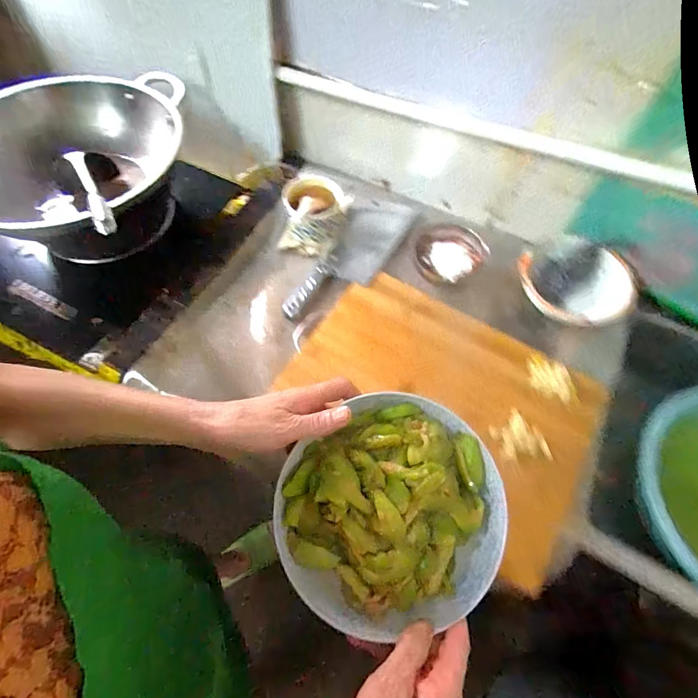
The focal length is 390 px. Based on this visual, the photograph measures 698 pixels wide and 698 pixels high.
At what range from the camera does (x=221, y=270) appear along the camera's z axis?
2.009 ft

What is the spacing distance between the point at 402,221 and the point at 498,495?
0.487 metres

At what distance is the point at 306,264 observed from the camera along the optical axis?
0.614m

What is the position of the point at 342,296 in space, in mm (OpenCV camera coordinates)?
(-10, -78, 581)

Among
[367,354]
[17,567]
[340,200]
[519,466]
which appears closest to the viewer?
[17,567]

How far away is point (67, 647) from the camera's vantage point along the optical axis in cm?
19.0

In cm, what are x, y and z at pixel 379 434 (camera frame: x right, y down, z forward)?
(2.7, 7.4, 33.9)

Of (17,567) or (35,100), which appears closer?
(17,567)

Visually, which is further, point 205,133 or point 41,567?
point 205,133

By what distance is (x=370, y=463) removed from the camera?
33.6 centimetres

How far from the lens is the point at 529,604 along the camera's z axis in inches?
39.81

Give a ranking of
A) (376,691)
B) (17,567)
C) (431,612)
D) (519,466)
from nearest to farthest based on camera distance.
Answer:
(17,567) < (376,691) < (431,612) < (519,466)

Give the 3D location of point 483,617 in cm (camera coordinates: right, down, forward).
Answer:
(36.4, 72.4, 105.3)

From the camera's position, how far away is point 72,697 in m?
0.177

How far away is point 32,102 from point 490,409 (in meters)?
0.821

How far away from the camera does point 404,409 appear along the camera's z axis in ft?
1.143

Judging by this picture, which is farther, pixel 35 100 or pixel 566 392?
pixel 35 100

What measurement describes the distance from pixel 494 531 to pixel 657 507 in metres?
0.331

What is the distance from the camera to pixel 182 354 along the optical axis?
544 millimetres

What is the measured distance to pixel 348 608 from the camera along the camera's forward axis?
12.43 inches

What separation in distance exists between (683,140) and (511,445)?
0.399 metres

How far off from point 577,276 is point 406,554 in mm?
482

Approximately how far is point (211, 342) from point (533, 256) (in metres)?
0.489
